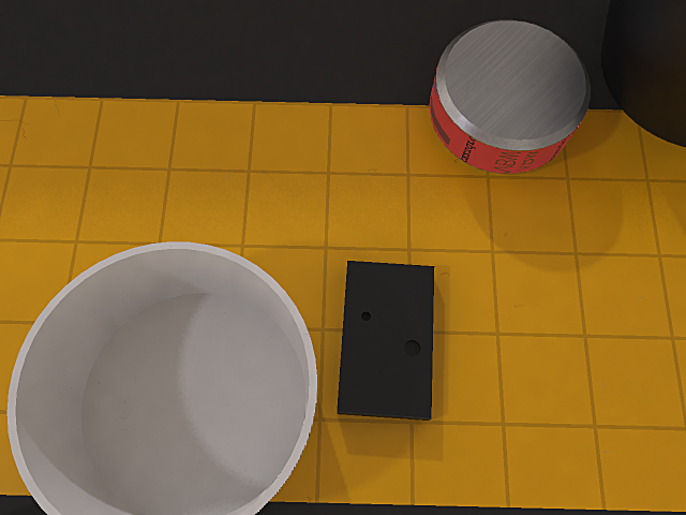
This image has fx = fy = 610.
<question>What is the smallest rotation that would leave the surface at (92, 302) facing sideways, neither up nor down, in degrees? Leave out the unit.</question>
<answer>4</answer>
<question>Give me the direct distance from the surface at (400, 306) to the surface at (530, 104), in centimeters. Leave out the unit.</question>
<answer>13</answer>
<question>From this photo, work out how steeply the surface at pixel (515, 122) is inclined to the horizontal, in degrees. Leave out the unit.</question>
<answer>0</answer>
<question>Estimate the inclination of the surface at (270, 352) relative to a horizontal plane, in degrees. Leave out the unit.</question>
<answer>0</answer>
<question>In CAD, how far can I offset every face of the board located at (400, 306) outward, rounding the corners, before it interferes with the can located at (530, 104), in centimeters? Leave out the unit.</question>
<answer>7</answer>
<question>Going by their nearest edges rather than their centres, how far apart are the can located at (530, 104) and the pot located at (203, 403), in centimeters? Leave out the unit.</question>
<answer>13</answer>
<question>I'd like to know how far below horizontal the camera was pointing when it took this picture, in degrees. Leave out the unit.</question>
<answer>70</answer>
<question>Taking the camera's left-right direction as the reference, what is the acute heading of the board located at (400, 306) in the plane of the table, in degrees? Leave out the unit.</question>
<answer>86</answer>
